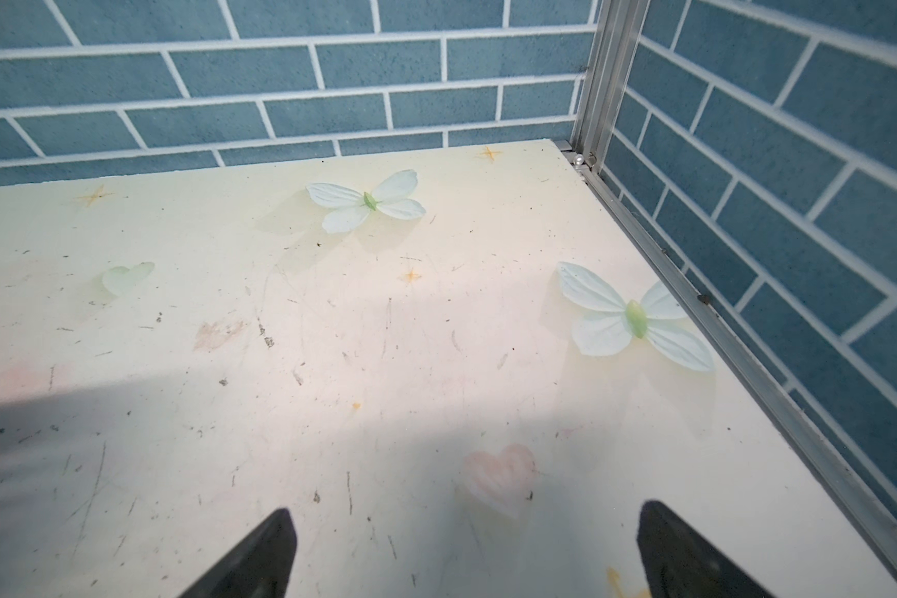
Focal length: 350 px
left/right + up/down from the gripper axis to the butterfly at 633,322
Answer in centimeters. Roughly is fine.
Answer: The sideways and vertical offset from the gripper's axis to the butterfly at 633,322 is 12 centimeters right and 2 centimeters down.
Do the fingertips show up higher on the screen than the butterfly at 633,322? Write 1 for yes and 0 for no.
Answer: 0.
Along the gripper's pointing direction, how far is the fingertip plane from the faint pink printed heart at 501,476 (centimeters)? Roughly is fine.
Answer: 6 centimeters.
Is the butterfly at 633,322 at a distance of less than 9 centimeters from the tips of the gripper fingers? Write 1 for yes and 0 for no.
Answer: 0
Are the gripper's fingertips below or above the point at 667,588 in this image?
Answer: The gripper's fingertips appear above the point at 667,588 in the image.
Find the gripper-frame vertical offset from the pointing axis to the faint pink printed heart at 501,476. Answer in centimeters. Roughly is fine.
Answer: The up/down offset of the faint pink printed heart at 501,476 from the tool axis, in the tool frame, is 6 centimeters down.
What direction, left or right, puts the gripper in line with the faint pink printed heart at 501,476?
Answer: It's right for the faint pink printed heart at 501,476.
